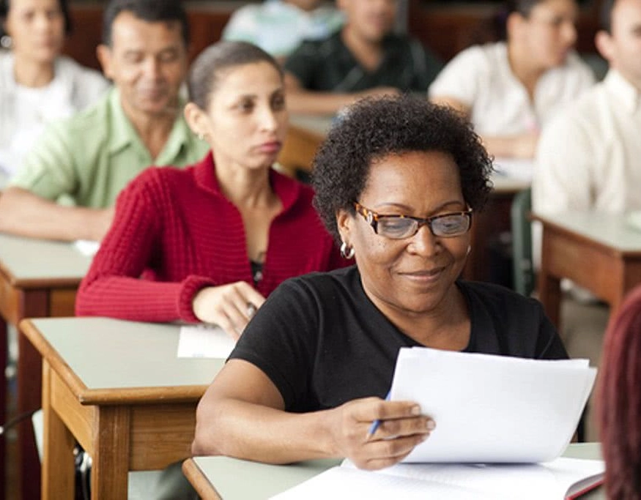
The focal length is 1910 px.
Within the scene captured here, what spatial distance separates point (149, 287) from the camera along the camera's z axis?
11.6ft

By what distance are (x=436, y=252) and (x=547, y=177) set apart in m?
3.02

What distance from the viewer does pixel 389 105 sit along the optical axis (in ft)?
9.08

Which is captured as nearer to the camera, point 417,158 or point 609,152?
point 417,158

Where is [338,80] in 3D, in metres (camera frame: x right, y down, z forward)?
(0.08, -0.77, 8.68)

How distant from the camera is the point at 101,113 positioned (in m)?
5.10

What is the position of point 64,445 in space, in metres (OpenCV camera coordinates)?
(-0.45, 0.34, 3.33)

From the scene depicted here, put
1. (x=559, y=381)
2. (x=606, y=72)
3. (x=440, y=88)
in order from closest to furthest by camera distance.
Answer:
(x=559, y=381)
(x=440, y=88)
(x=606, y=72)

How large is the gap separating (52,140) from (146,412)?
204 centimetres

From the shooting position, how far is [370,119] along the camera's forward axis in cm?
272

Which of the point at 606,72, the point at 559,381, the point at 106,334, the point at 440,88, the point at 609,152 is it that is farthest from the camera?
the point at 606,72

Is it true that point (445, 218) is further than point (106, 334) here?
No

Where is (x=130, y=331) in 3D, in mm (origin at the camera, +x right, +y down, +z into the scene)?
(-348, 149, 3491)

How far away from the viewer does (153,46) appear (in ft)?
16.8

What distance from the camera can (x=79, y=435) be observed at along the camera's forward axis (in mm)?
3092

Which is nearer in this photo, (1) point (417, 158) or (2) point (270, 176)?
(1) point (417, 158)

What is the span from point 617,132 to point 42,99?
7.12 feet

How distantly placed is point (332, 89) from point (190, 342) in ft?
17.7

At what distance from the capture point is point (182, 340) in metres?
3.41

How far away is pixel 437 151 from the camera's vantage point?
2.66 metres

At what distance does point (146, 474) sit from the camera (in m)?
3.33

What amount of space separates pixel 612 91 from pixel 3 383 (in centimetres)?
222

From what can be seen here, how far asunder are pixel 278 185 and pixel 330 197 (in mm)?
1163
